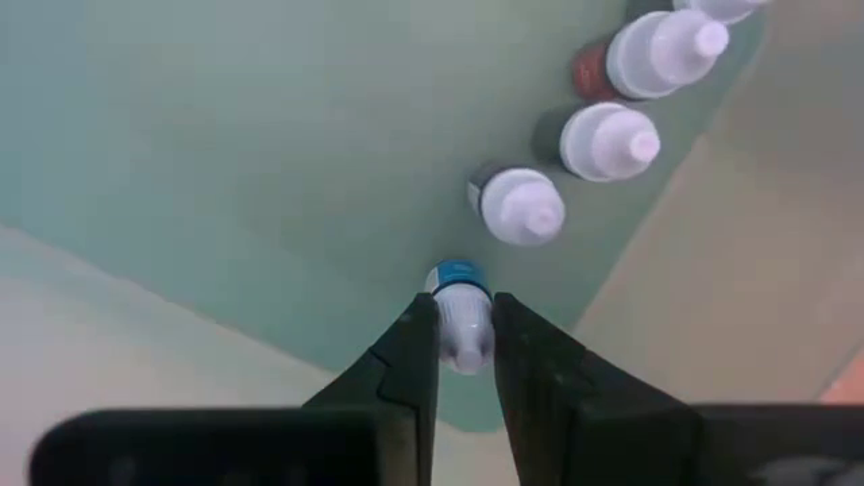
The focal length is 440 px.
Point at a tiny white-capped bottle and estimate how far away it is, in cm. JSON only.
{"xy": [610, 139], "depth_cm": 9.0}
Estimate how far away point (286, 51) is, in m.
0.120
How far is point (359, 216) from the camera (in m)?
0.133
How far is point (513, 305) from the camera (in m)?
0.090
